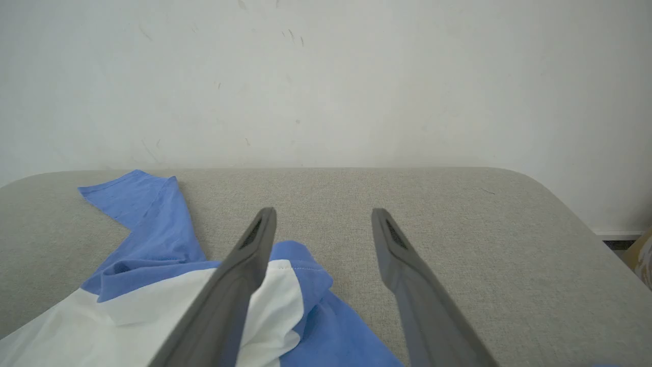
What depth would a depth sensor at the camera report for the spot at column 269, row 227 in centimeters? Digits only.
9.8
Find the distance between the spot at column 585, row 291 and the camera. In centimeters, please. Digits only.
24.2
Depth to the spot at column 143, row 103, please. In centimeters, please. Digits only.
56.0
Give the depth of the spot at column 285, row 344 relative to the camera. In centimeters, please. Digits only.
20.3
